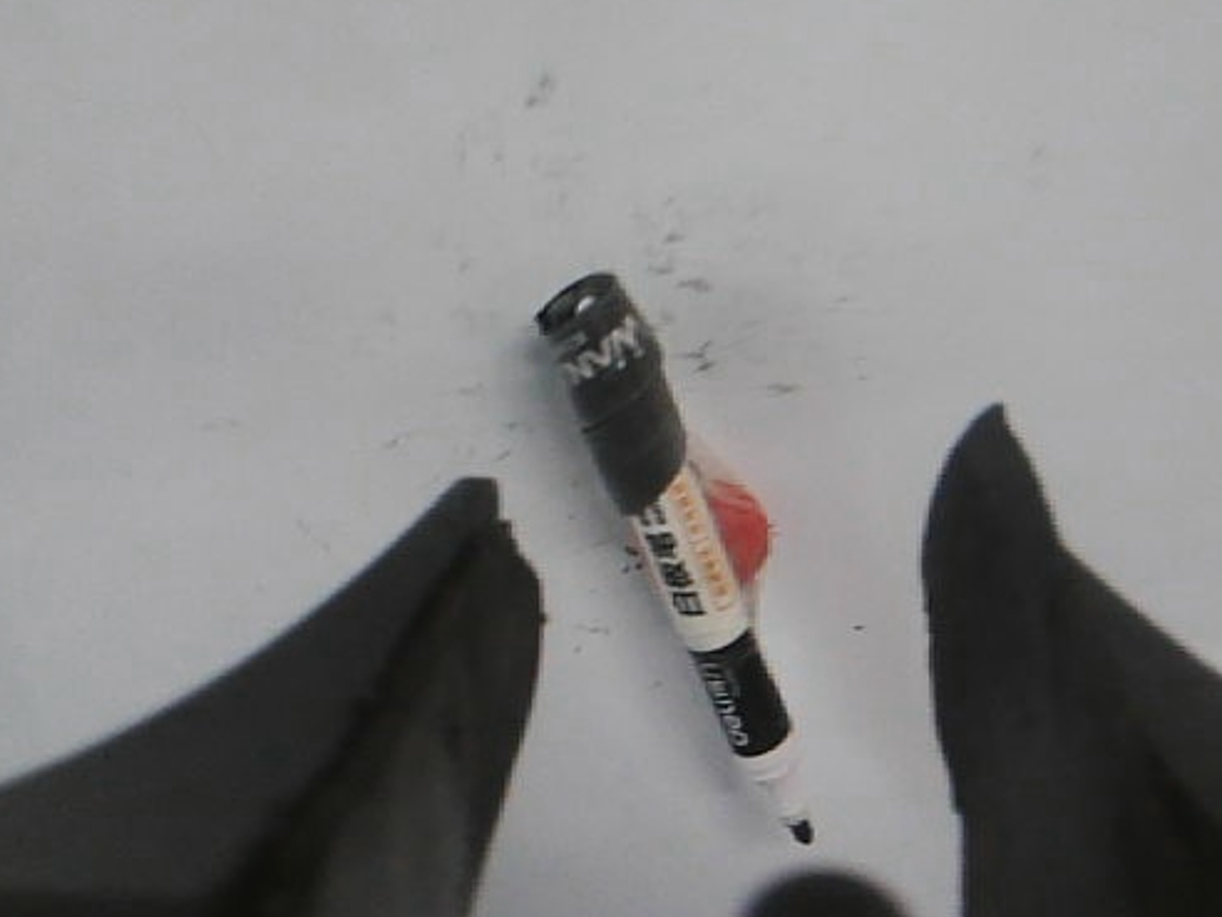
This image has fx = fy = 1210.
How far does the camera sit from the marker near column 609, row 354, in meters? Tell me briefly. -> The range from the camera to the marker near column 609, row 354 is 0.227 meters.
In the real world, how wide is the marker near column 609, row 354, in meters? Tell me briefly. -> Side to side, the width of the marker near column 609, row 354 is about 0.017 meters.
